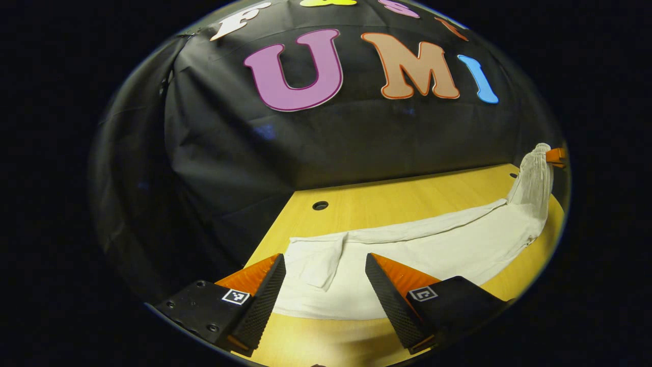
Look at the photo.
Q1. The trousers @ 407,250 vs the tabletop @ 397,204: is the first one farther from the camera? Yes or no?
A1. No.

